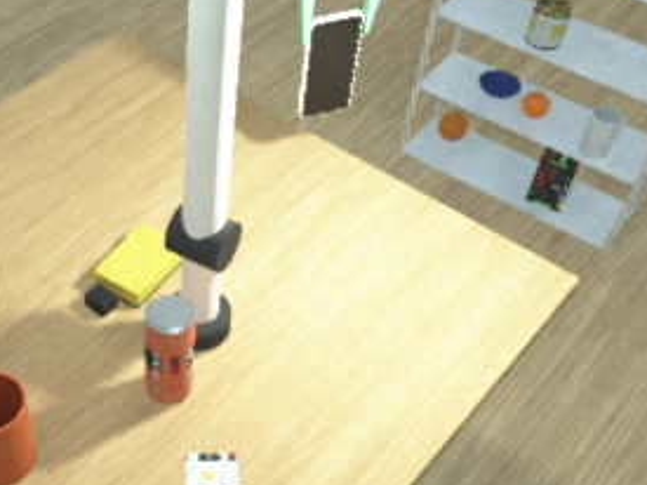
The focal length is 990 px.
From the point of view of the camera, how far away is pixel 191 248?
3.367 ft

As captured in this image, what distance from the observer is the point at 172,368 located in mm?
1026

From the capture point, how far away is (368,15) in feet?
3.96

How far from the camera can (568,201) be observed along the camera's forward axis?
277.5 centimetres

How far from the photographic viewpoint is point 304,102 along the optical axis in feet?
4.15

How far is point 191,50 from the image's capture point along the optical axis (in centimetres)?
86.6

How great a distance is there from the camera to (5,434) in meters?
0.92

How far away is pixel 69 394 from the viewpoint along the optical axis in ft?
3.50

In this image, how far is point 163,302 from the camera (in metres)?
1.01
